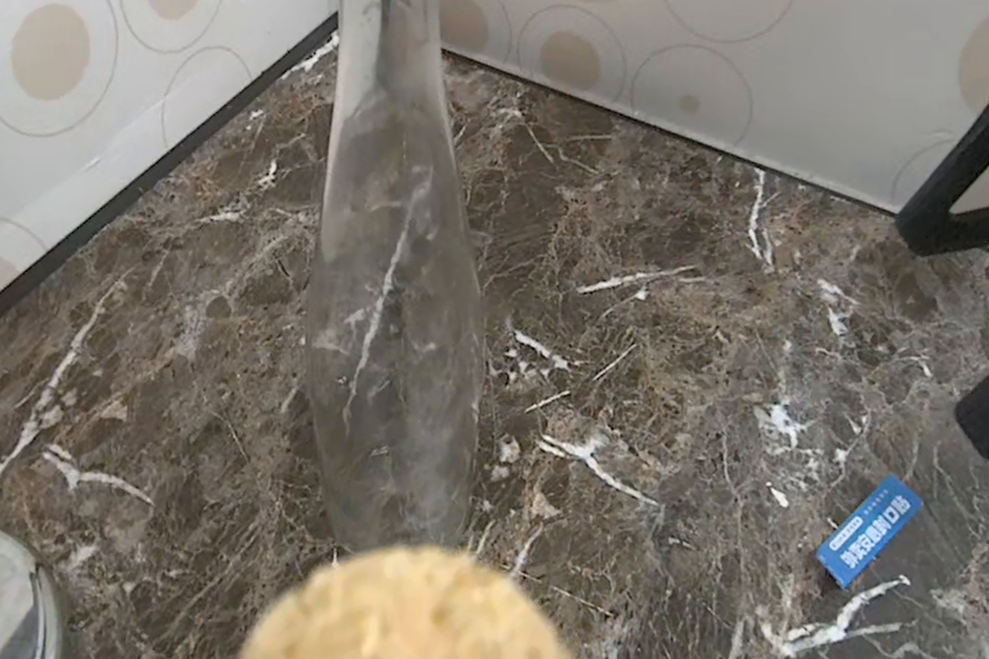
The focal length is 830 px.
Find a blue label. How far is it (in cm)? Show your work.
Position in the image: (891, 504)
Edges: (830, 571), (908, 489)
Size in pixels = √((908 − 830)² + (571 − 489)²) = 113 px
Real size ≈ 6.1 cm
Distance = focal length × real size / size in pixels = 830 × 6.1 / 113 = 44.8 cm
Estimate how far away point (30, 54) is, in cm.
51.3
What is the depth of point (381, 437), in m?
0.330
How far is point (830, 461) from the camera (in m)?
0.461
